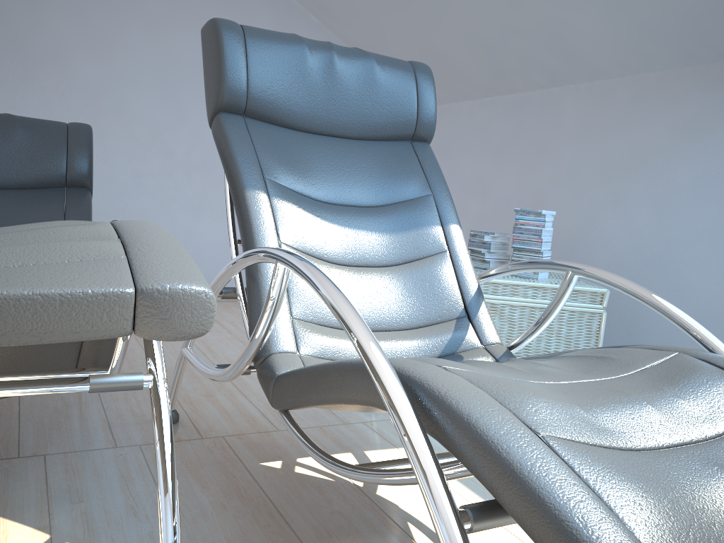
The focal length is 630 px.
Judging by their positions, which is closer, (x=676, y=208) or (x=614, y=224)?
(x=676, y=208)

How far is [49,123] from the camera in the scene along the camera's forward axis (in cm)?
211

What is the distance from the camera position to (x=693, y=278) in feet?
9.19

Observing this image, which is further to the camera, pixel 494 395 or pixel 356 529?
pixel 356 529

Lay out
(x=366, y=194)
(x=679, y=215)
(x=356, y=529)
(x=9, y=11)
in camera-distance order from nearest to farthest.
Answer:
(x=356, y=529) → (x=366, y=194) → (x=679, y=215) → (x=9, y=11)

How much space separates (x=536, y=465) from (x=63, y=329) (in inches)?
19.7

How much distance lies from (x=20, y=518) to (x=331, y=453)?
0.84 m

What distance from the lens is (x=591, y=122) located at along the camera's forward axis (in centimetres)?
333

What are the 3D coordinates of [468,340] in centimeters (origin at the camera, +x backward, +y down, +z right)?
(-166, 18, 28)

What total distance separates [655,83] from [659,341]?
123 cm

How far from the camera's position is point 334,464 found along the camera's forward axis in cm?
109

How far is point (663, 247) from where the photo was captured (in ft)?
9.63

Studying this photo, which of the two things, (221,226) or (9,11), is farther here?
(221,226)

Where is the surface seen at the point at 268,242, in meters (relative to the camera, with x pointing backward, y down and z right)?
(-1.52, -0.07, -0.23)

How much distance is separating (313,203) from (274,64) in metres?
0.43

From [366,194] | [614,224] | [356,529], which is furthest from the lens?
[614,224]

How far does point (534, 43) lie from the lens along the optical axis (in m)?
3.28

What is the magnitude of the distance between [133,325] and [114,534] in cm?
102

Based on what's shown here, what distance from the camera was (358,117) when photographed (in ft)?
6.31

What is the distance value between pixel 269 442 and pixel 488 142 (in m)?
2.74

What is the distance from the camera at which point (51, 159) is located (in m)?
2.04

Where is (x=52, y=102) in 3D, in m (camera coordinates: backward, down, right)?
(-3.64, -0.98, -1.79)

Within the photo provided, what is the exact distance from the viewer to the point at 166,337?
0.54 metres
